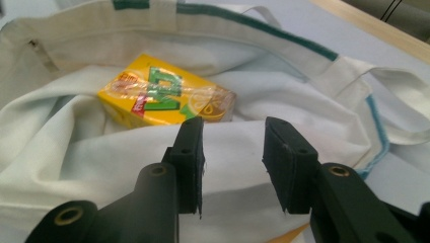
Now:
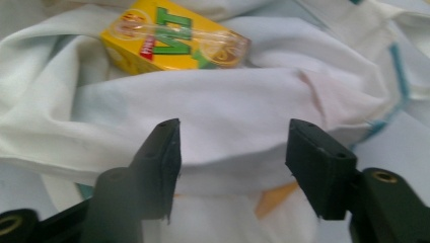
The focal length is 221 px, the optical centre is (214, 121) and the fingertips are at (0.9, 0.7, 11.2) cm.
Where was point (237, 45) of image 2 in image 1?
[223, 98]
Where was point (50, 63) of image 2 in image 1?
[46, 123]
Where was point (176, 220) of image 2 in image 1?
out of view
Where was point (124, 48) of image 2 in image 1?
[118, 105]
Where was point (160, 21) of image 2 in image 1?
[152, 79]
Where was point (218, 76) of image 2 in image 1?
[205, 129]
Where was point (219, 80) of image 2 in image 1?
[204, 134]
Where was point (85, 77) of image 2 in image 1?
[81, 133]
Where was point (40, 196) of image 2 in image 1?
out of view
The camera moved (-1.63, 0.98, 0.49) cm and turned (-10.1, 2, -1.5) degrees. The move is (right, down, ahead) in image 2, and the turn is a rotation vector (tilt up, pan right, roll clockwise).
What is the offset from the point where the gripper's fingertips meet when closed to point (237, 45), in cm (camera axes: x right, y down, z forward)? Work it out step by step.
In image 1: (223, 98)
Lens distortion: small, but the point shifts too little to triangulate reliably
Estimated depth ≈ 17.6 cm
Right of the camera = (x - centre x) * depth / focal length = (237 - 214) * 17.6 / 221 = 1.8 cm
Down from the camera = (y - centre y) * depth / focal length = (45 - 121) * 17.6 / 221 = -6.1 cm
Offset = (right, down, depth) - fingertips = (1.8, -6.1, 17.6) - (0.9, 0.7, 11.2) = (0.9, -6.8, 6.4) cm
Between the fingers? no
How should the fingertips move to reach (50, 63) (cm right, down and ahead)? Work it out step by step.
In image 1: (46, 123)
Lens distortion: small
Corrected for the turn = (46, 123) rotated by (10.1, -2, 1.5) degrees = (31, 78)
Disparity in x = 31 - 50 = -19 px
Pixels from centre = 31 - 214 = -183 px
Depth = (focal length * move right - pixels from centre * move ahead) / disparity = (221 * (-1.63) - (-183) * 0.49) / (-19) = (-360.23 - (-89.67)) / (-19) = -270.56 / (-19) = 14.2 cm
Right of the camera ≈ -10.7 cm
Down from the camera ≈ -3.8 cm
Offset = (right, down, depth) - fingertips = (-10.7, -3.8, 14.2) - (0.9, 0.7, 11.2) = (-11.6, -4.5, 3.0) cm
Between the fingers? no
